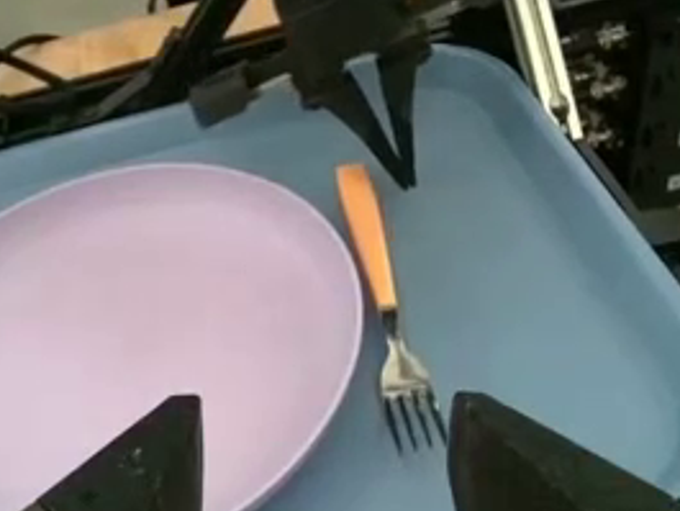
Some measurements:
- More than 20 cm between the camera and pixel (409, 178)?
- Yes
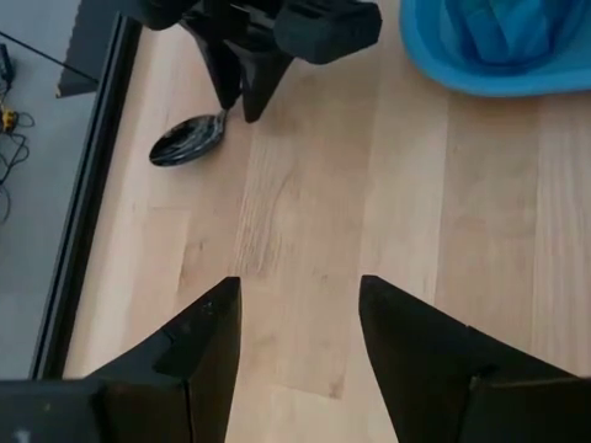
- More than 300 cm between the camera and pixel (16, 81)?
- No
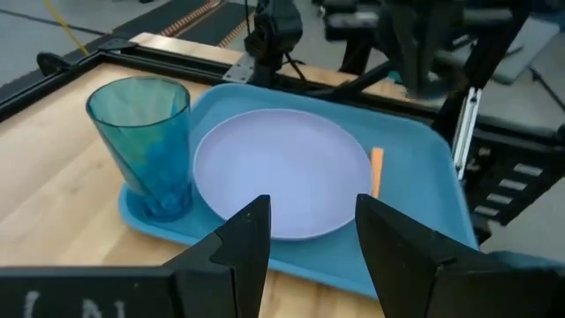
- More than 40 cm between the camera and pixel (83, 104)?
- Yes
